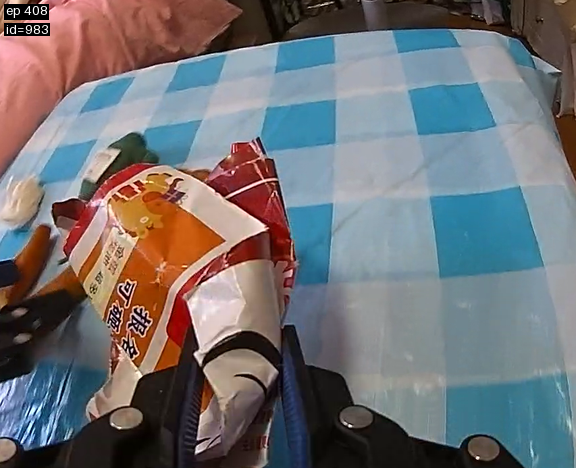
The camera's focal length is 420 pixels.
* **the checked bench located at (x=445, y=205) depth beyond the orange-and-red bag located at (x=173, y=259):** 3.7 inches
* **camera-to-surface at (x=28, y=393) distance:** 7.8 inches
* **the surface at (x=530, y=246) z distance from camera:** 7.5 inches
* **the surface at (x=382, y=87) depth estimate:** 12.0 inches
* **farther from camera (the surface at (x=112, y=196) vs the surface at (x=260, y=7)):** the surface at (x=260, y=7)
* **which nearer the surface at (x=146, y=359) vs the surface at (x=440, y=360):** the surface at (x=146, y=359)
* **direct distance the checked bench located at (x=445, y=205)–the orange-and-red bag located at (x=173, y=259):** 6.2 inches
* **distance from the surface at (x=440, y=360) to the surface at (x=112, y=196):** 6.0 inches
